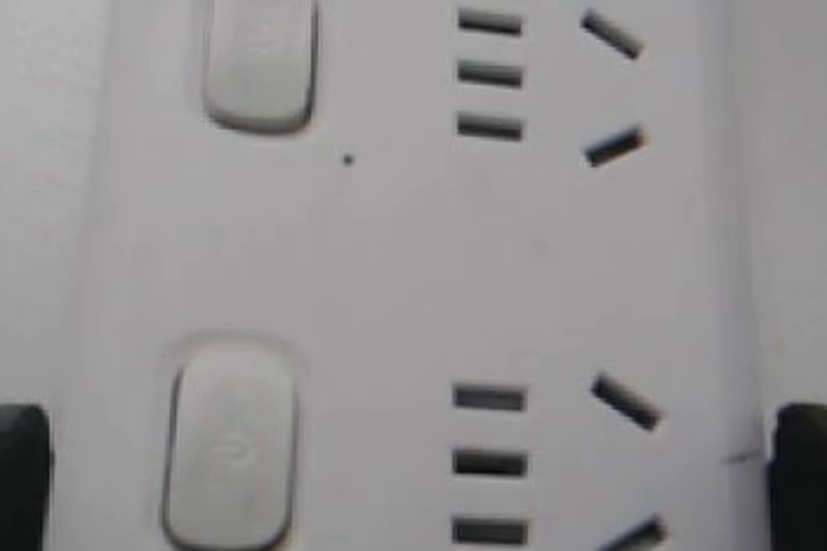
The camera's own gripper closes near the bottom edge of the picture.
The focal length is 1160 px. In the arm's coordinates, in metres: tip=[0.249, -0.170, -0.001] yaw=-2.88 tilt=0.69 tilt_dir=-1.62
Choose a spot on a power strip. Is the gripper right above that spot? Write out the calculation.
Power strip: at (408, 260)
Spot straight below the gripper: (419, 536)
Gap right in the picture ≈ -0.004 m
Gap up in the picture ≈ 0.027 m
Picture right, in the arm's axes = (cos(yaw), sin(yaw)) = (cos(-2.88), sin(-2.88)) = (-0.966, -0.259)
Picture up, in the arm's axes = (-sin(yaw), cos(yaw)) = (0.259, -0.966)
Move = gap right × picture right + gap up × picture up = -0.004 × (-0.966, -0.259) + 0.027 × (0.259, -0.966) = (0.011, -0.025) m
Target = tip + move = (0.249, -0.170) + (0.011, -0.025) = (0.260, -0.195) m
Length of the move = √(0.011² + (-0.025)²) = 0.027 m
Lined up (within 0.02 m)? 0.027 ≥ 0.02, so no
